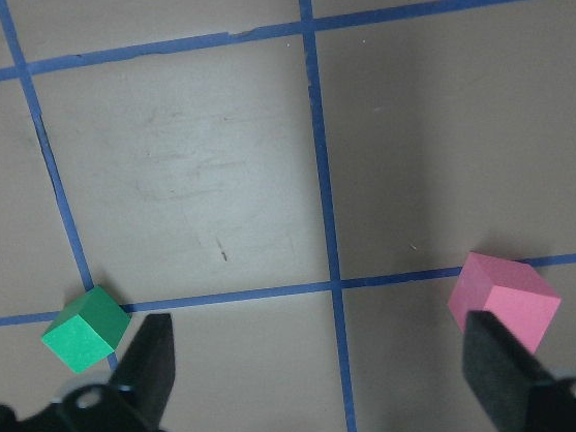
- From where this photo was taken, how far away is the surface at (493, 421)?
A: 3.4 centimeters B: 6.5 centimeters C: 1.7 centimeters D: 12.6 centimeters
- D
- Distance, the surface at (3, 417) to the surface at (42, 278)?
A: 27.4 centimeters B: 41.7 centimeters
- B
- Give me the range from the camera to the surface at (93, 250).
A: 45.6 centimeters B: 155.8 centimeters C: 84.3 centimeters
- A
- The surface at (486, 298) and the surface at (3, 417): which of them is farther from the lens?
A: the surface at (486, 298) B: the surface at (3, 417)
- A
